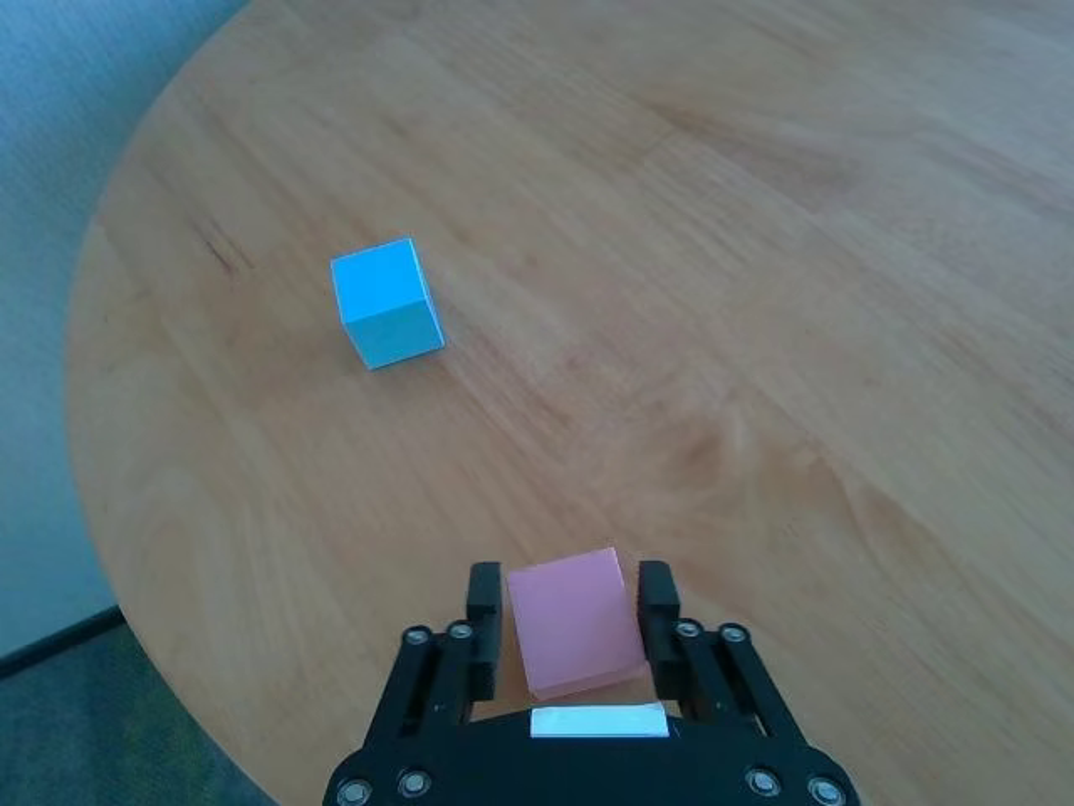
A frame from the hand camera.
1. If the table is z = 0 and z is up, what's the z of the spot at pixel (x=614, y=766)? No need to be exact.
9 centimeters
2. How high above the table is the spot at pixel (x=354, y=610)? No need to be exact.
0 centimeters
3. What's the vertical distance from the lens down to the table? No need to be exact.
20 centimeters
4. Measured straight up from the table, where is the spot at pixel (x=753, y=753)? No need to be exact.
9 centimeters
